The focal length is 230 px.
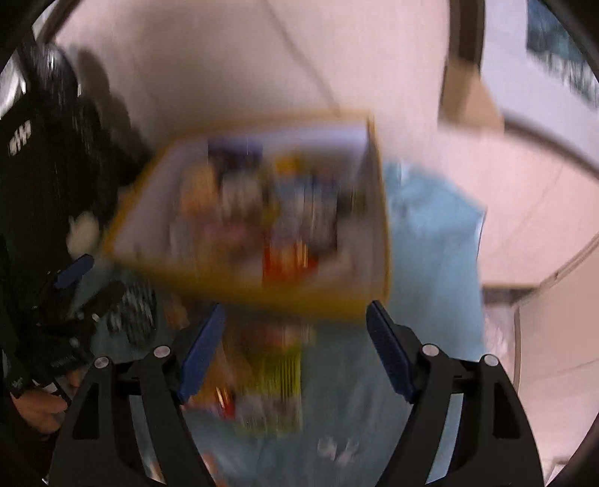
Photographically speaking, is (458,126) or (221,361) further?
(458,126)

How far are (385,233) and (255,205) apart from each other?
18.2 cm

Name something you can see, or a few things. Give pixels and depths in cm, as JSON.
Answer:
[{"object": "loose packets", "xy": [270, 386], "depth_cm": 21.9}, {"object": "yellow box", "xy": [300, 296], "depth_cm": 16.8}]

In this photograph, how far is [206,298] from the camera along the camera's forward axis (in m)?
0.267

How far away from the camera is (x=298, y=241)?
26.0 centimetres

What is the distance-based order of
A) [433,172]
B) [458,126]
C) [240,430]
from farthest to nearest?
[433,172] → [458,126] → [240,430]

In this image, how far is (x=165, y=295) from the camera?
0.311m

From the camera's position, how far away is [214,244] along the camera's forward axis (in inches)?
11.07

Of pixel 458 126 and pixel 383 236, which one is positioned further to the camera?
pixel 458 126

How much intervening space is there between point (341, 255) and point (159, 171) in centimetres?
30.9

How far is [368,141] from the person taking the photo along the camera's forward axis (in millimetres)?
258

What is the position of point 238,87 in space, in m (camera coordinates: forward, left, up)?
(0.283, 0.088, 0.240)

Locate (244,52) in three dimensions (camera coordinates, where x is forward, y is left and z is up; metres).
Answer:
(0.229, 0.072, 0.265)

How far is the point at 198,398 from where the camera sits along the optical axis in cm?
20.8

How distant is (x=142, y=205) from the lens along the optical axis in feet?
0.940

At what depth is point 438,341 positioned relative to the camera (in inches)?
8.37

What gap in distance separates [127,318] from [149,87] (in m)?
0.409

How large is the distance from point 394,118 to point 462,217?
17.8 cm
